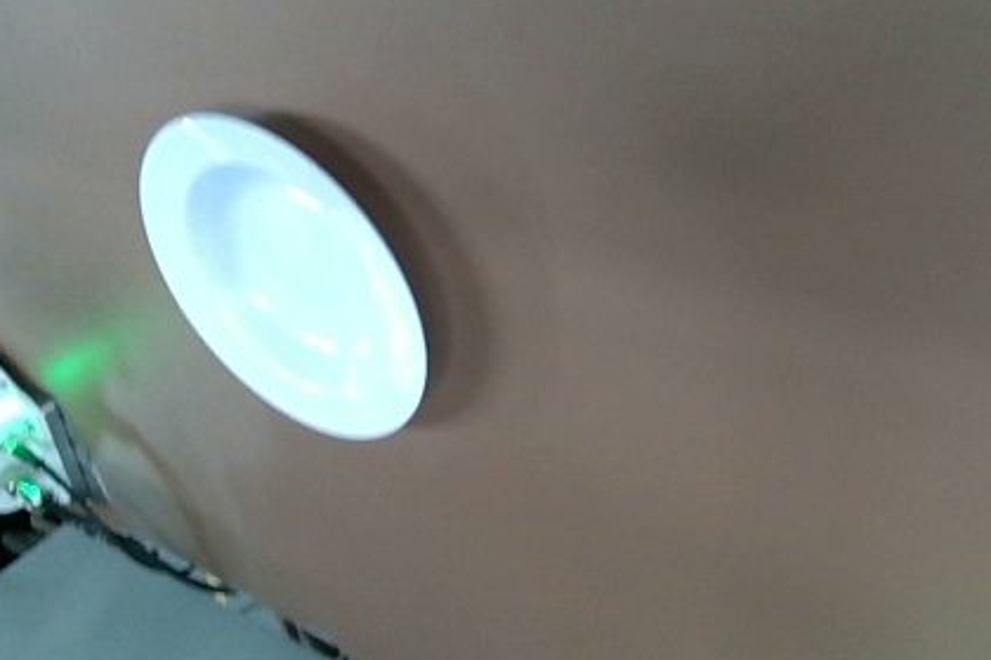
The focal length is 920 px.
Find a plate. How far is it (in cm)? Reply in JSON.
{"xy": [281, 272], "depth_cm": 58.2}
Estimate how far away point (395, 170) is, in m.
0.491
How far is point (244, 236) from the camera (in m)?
0.575
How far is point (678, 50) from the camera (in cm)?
37.0
